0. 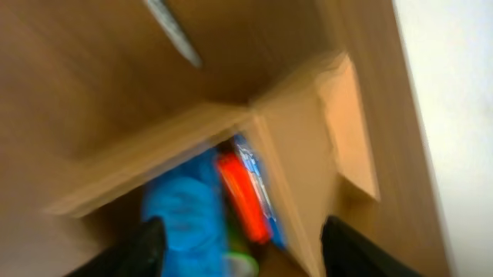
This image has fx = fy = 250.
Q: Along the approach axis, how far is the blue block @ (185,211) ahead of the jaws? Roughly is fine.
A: The approach depth from the fingertips to the blue block @ (185,211) is about 3 in.
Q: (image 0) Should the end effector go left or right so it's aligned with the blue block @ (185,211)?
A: To center on the blue block @ (185,211), the arm must translate left.
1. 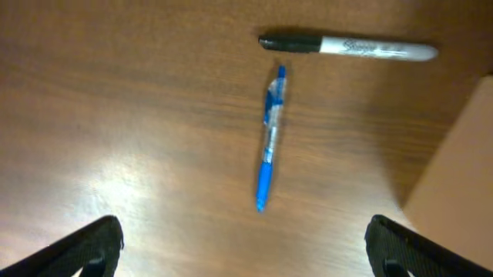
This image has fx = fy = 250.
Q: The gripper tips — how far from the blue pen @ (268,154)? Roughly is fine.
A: The straight-line distance between the gripper tips and the blue pen @ (268,154) is 6 in.
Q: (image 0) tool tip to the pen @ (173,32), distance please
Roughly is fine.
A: The straight-line distance between the gripper tips and the pen @ (173,32) is 8 in.
